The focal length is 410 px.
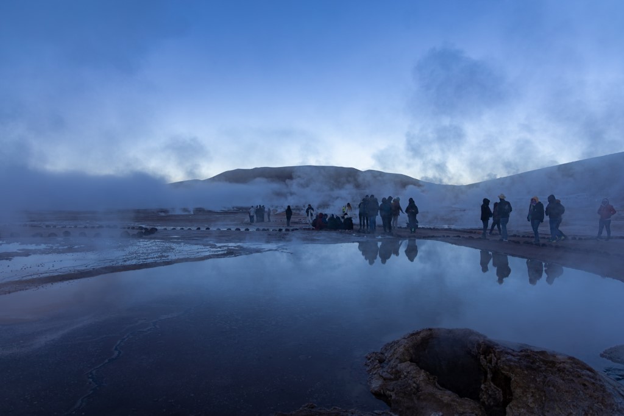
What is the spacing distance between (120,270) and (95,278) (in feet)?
2.64

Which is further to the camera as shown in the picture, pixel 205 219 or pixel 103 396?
pixel 205 219

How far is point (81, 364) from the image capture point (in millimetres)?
3547

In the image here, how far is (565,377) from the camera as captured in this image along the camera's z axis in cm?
269

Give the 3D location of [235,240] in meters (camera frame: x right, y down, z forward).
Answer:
(-2.69, 1.14, 14.47)

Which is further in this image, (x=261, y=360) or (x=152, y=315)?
(x=152, y=315)

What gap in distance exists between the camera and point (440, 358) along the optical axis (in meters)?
3.38

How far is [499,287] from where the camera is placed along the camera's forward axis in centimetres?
656

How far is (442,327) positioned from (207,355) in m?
2.33

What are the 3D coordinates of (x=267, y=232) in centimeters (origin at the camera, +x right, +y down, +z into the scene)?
(-200, 109, 1838)

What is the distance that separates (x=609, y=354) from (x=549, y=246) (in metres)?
8.77

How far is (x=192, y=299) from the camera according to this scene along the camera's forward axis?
573 centimetres

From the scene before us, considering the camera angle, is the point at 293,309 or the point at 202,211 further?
the point at 202,211

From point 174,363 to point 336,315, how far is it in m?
2.04

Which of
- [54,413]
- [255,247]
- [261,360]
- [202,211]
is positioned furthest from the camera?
[202,211]

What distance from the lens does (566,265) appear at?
8703 millimetres

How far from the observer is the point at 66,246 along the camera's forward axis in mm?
12406

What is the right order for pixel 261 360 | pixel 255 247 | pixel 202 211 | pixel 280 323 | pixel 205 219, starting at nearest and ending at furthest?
pixel 261 360 → pixel 280 323 → pixel 255 247 → pixel 205 219 → pixel 202 211

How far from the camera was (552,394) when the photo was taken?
258 cm

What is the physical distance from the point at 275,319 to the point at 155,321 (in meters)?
1.38

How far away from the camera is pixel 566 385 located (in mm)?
2631

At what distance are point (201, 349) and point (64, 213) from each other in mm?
50722

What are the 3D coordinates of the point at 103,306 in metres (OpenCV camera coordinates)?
(-2.73, 1.29, 5.38)
